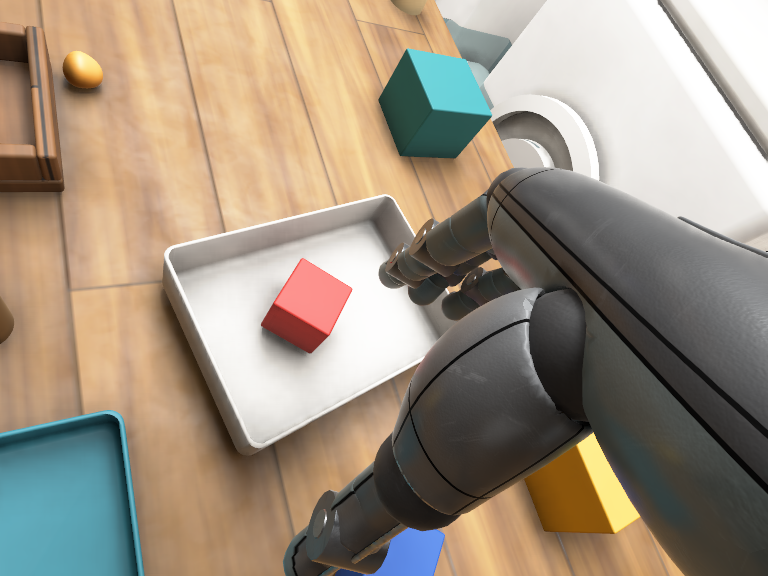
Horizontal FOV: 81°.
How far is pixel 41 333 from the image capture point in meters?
0.315

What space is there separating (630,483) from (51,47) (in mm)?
542

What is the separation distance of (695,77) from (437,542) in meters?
1.021

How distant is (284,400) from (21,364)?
0.179 meters

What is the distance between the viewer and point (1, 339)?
0.981 feet

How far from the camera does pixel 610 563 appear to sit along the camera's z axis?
0.438 metres

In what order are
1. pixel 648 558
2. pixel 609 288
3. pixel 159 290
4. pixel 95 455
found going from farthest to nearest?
pixel 648 558
pixel 159 290
pixel 95 455
pixel 609 288

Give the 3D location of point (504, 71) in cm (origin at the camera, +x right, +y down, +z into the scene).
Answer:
(34.7, -62.4, 129.7)

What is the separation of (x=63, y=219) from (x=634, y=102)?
1093 millimetres

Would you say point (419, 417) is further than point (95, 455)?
No

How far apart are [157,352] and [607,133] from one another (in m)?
1.082

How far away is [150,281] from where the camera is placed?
14.22 inches

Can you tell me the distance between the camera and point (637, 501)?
0.067 m

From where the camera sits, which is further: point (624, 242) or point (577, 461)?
point (577, 461)

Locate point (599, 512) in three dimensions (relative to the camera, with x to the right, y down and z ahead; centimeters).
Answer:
(17.5, 18.3, 36.6)

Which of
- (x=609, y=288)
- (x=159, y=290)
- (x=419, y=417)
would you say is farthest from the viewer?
(x=159, y=290)

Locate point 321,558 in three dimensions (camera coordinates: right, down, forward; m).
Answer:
(-0.018, 0.079, 0.132)

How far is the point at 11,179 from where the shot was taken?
33.1 centimetres

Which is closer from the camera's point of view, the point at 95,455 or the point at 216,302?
the point at 95,455

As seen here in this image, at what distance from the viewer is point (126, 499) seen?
11.53 inches

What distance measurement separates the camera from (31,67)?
1.133 feet

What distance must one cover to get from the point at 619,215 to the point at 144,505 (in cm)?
33.4

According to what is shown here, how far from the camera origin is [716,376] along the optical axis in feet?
0.190
